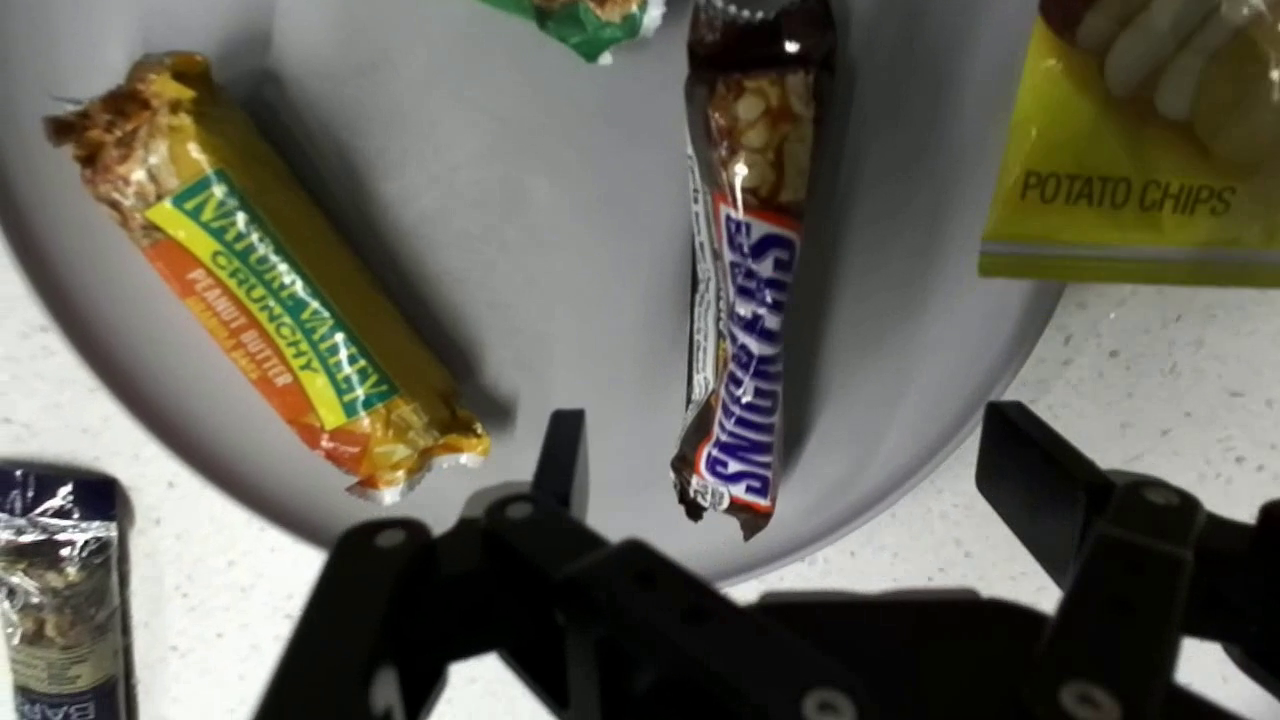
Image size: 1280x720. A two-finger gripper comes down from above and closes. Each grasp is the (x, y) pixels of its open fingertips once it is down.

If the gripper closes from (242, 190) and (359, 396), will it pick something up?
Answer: No

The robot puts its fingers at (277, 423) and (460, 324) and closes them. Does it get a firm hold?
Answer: Yes

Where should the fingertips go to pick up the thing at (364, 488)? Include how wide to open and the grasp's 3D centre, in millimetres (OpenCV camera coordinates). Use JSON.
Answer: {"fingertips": [[127, 305], [413, 191]], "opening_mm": 87, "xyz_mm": [-98, -26, 186]}

